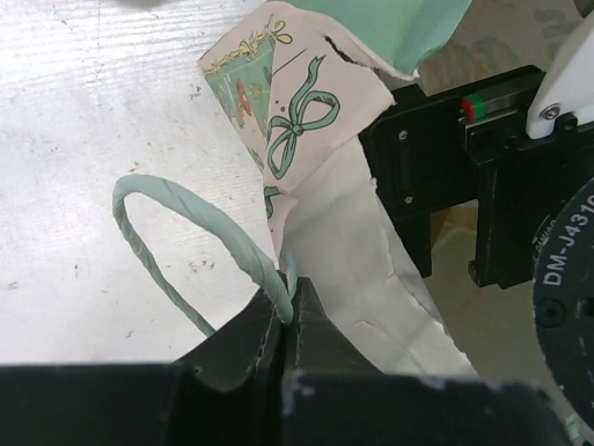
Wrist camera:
Let me know how far beyond the spot at (297, 396) the spot at (269, 167) sits along the viewing direction.
A) 93 cm B) 23 cm C) 46 cm D) 11 cm
-> D
What depth does the camera see the spot at (293, 42) at?
A) 4 cm B) 14 cm C) 6 cm D) 9 cm
-> B
Does the spot at (371, 185) appear deeper in the image than the spot at (214, 115)?
A) No B) Yes
-> A
What's the spatial distance between the spot at (214, 115) and the spot at (431, 210)?
A) 110 cm B) 232 cm C) 52 cm D) 25 cm
-> D
what's the real distance the spot at (269, 167) to the spot at (371, 185)
A) 8 cm B) 4 cm C) 2 cm
-> B
Using depth, how far is the spot at (293, 42) from the spot at (374, 147)? Roughly is fine.
-> 4 cm.
